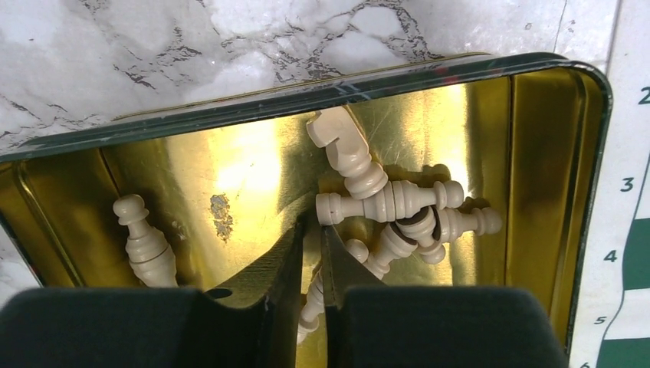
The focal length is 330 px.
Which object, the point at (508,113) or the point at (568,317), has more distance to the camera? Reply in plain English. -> It would be the point at (508,113).
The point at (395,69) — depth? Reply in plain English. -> Depth: 12.7 cm.
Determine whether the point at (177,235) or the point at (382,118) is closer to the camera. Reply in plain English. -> Should be the point at (382,118).
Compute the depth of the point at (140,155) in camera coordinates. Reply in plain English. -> Roughly 14.0 cm from the viewpoint.
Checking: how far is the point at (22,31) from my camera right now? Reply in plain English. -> Estimated at 12.7 cm.
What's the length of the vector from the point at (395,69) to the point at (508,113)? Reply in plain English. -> 4.8 cm or so.
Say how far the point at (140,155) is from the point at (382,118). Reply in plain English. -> Estimated: 10.2 cm.
